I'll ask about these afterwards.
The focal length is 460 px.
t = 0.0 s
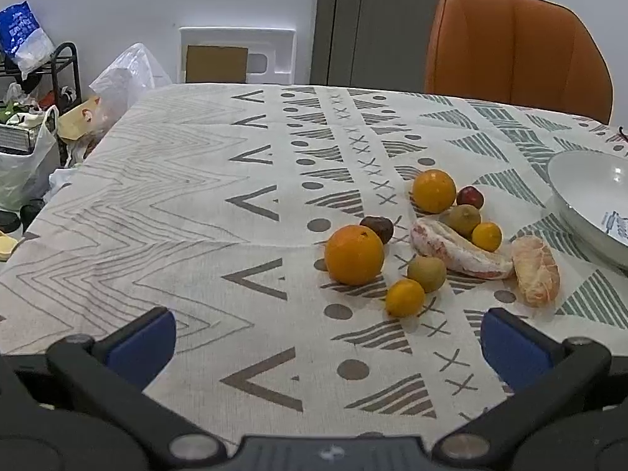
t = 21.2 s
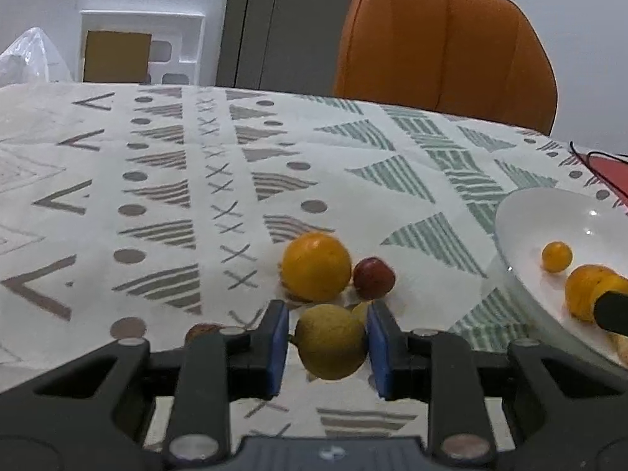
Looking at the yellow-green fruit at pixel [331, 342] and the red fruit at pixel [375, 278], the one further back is the red fruit.
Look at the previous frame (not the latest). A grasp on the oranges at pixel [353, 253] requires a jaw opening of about 41 millimetres.
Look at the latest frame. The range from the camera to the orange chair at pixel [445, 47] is 813 millimetres.
